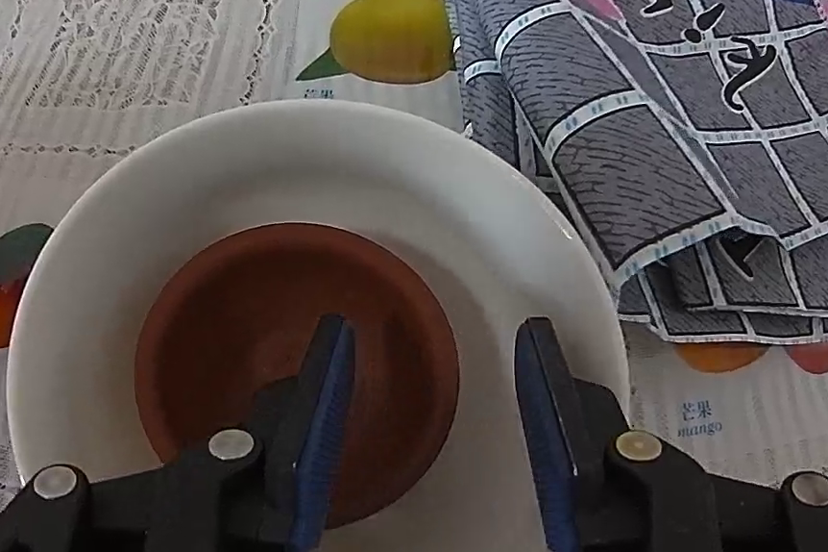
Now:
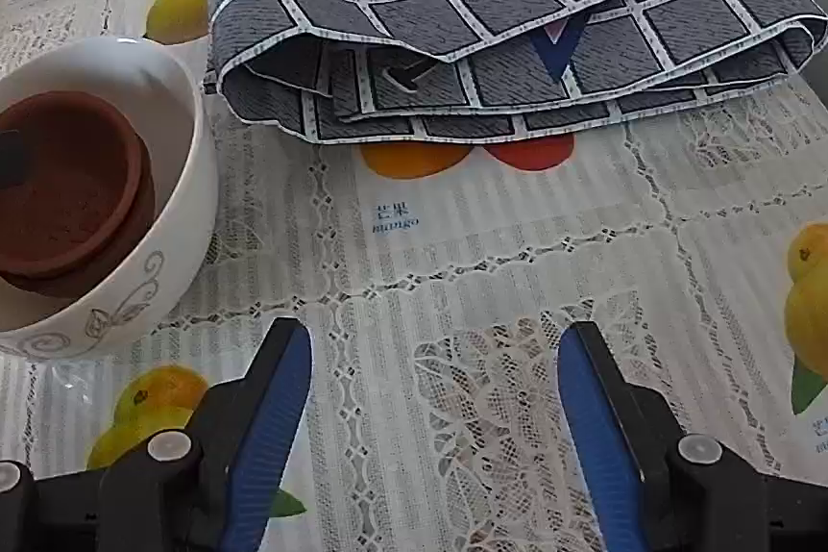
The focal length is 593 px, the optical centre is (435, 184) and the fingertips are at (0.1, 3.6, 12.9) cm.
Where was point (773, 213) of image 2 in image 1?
out of view
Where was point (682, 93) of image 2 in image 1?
out of view
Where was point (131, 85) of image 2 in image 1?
[452, 215]
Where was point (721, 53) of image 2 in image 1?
out of view
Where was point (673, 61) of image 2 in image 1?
out of view
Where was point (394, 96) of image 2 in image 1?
[737, 284]
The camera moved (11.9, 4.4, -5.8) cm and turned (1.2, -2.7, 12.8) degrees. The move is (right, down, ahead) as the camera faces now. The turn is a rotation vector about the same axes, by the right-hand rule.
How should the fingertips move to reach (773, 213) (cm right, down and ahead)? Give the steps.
Match in image 1: out of view, so can't triangulate
Depth: about 20.5 cm
Right of the camera: about 13.3 cm
Down from the camera: about 1.2 cm
Offset = (right, down, depth) - fingertips = (13.3, 1.2, 20.5) - (0.1, 3.6, 12.9) = (13.2, -2.4, 7.6) cm
Is that point where the fingertips would close? no
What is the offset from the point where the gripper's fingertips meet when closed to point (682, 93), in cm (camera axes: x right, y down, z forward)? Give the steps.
Match in image 1: out of view, so can't triangulate
Depth: about 22.7 cm
Right of the camera: about 10.2 cm
Down from the camera: about -3.7 cm
Offset = (right, down, depth) - fingertips = (10.2, -3.7, 22.7) - (0.1, 3.6, 12.9) = (10.1, -7.3, 9.8) cm
Is that point where the fingertips would close? no
